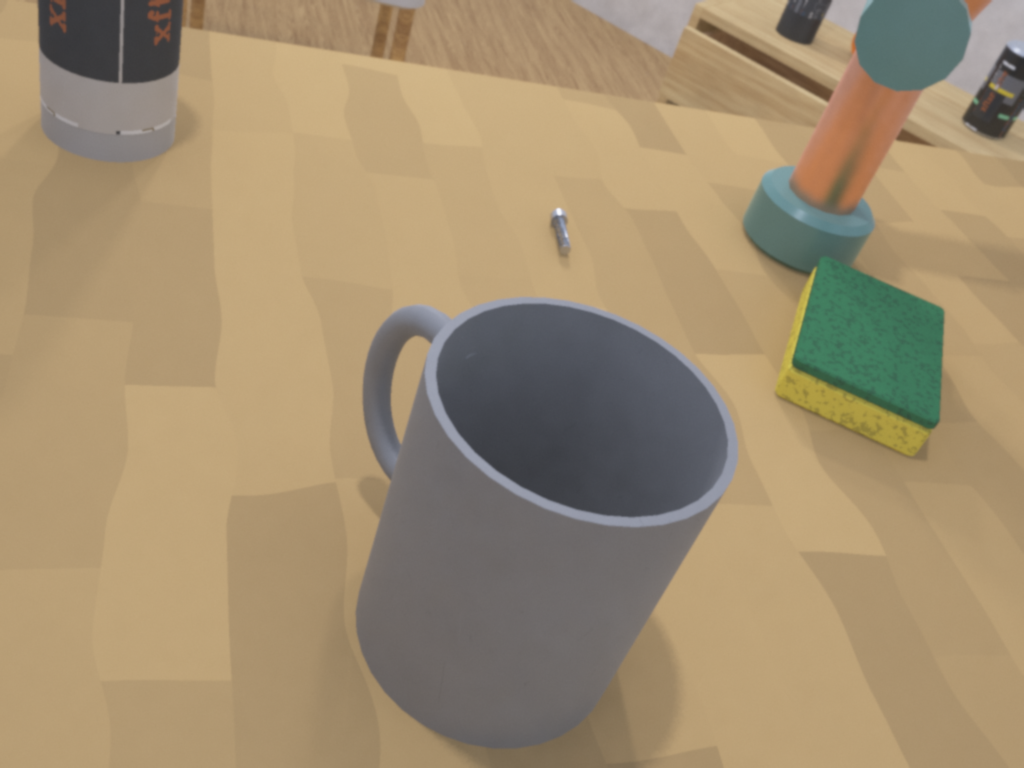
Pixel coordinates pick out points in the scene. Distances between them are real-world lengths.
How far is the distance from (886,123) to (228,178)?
0.342 m

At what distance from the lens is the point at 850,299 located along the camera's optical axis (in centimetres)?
52.9

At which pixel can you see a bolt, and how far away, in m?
(561, 229), 0.537 m

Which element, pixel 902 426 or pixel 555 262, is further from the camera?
pixel 555 262

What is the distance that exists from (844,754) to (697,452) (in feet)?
0.422

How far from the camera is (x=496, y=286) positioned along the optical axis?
49.5 cm

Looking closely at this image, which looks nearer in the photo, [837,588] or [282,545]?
[282,545]

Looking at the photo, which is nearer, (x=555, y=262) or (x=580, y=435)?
(x=580, y=435)

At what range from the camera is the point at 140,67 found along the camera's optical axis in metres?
0.460

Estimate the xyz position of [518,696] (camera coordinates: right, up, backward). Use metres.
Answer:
(0.002, -0.090, -0.293)

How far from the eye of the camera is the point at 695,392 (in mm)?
301

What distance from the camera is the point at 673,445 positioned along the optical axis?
31.3cm

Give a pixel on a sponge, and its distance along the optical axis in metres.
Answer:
[865,357], 0.491 metres

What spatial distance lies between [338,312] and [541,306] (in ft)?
0.540

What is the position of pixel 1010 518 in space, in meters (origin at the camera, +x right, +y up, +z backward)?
(0.229, -0.062, -0.469)

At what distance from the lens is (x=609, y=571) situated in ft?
0.846

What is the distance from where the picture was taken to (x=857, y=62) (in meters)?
0.535

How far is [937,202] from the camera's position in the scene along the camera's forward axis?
28.30 inches

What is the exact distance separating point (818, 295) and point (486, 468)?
327mm
